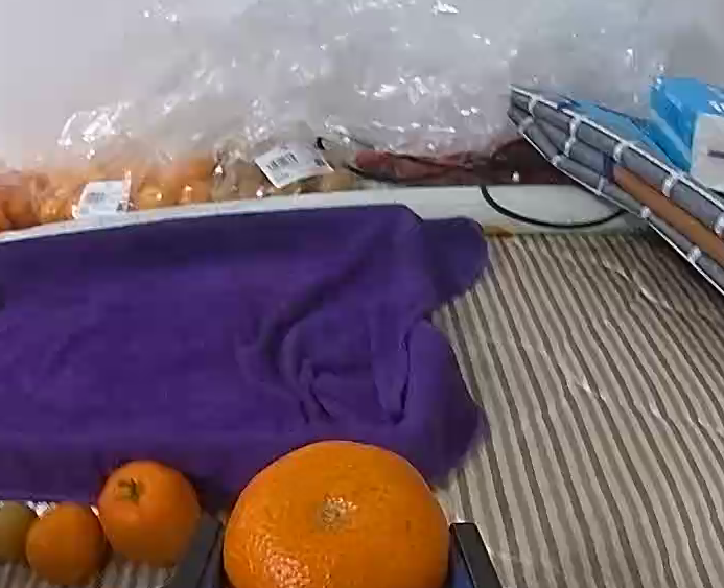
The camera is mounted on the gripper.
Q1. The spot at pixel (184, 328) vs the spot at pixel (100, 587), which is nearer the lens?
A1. the spot at pixel (100, 587)

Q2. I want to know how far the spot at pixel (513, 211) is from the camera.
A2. 0.416 m

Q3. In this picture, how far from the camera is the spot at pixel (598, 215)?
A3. 0.420 m

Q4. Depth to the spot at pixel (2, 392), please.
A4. 0.336 m

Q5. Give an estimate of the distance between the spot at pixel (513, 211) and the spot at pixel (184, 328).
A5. 0.223 m

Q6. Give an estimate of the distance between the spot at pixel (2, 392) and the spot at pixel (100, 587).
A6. 0.162 m

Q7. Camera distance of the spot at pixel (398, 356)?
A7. 0.306 m

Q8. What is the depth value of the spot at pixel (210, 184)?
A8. 0.495 m

